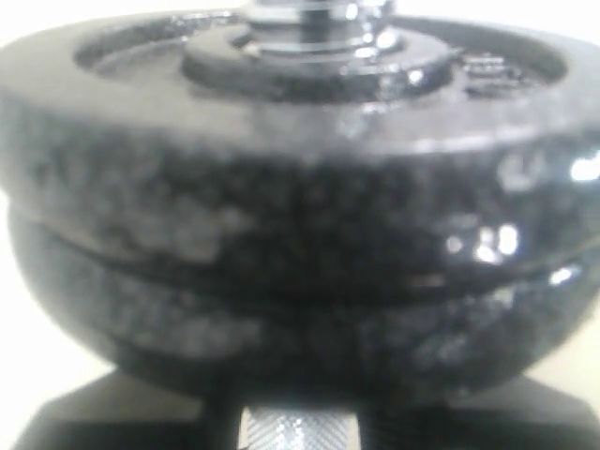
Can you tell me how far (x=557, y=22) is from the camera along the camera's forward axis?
243 millimetres

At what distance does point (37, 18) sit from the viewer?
0.251 m

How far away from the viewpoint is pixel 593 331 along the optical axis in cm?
22.7

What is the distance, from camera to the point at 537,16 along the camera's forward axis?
0.800 ft

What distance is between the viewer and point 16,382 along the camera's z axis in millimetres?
227

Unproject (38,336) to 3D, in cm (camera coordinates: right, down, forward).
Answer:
(-12.8, 6.5, 23.0)

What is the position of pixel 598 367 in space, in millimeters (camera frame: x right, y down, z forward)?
(145, 79, 224)

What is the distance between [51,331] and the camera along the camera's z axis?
231 mm

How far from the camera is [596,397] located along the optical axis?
0.222m

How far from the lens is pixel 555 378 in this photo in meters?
0.224

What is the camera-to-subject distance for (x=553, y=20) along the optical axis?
0.799 ft
